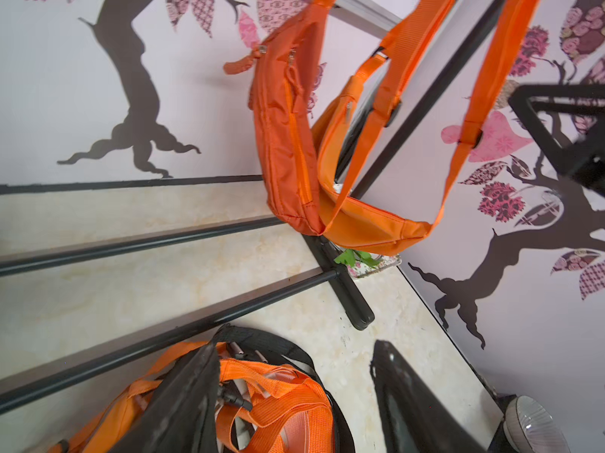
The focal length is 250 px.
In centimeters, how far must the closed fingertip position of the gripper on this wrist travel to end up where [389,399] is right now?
3.4

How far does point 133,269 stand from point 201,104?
0.330 metres

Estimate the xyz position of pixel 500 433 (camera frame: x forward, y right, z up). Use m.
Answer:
(0.549, 0.401, -0.395)

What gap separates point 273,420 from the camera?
1.075ft

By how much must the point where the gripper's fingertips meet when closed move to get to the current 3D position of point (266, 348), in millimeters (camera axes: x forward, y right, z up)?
(325, -56, -140)

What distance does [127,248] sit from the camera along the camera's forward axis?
15.83 inches

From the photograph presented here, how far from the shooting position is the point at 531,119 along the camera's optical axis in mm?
217

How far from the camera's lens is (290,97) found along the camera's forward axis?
10.61 inches

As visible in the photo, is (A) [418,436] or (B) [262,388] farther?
(B) [262,388]

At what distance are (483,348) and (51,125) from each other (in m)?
1.026

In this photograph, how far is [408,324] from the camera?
626mm

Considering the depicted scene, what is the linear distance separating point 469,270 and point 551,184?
24.8cm

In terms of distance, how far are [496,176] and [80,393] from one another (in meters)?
0.831

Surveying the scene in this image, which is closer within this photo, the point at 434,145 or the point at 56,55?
the point at 56,55

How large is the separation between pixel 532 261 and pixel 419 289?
0.909 feet

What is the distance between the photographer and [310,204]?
0.298 m

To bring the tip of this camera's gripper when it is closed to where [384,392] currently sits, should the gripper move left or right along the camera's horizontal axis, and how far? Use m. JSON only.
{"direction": "right", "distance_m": 0.032}

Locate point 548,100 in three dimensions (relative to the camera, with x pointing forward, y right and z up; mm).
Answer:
(211, 200, 96)

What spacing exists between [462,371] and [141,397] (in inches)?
25.84

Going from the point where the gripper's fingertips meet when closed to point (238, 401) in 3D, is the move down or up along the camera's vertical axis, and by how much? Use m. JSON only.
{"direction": "down", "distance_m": 0.147}

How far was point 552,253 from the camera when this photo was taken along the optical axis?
55.4cm

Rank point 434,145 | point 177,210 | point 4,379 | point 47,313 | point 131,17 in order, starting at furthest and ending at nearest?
point 434,145
point 177,210
point 131,17
point 47,313
point 4,379

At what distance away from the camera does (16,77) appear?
13.24 inches

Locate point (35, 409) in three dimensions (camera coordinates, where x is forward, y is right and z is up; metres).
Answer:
(0.280, -0.301, -0.193)

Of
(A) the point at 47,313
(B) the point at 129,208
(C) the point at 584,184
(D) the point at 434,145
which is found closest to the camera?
(C) the point at 584,184

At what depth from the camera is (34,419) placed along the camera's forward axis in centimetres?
27.5

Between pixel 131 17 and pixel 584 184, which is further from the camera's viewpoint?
pixel 131 17
